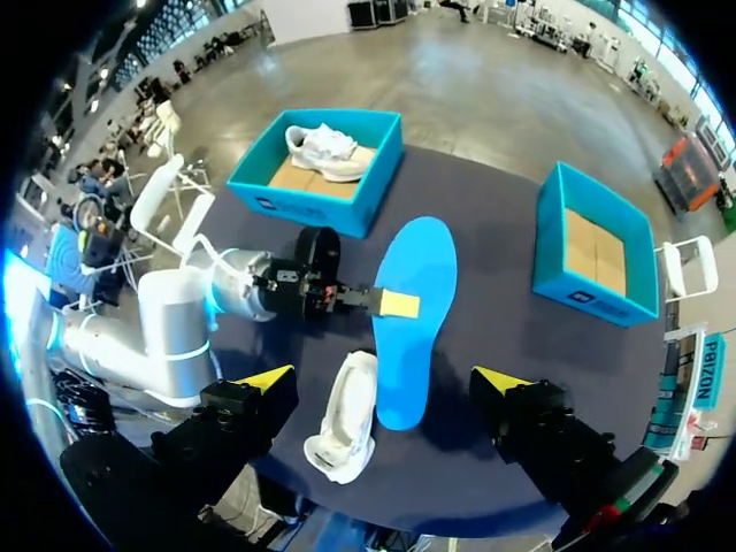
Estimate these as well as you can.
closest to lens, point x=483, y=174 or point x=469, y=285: point x=469, y=285
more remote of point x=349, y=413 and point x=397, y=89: point x=397, y=89
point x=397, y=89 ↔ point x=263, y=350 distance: 259.5 cm
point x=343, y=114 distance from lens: 52.1 cm
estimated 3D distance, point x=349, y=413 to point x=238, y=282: 31.6 cm
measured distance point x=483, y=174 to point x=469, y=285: 32.9 cm
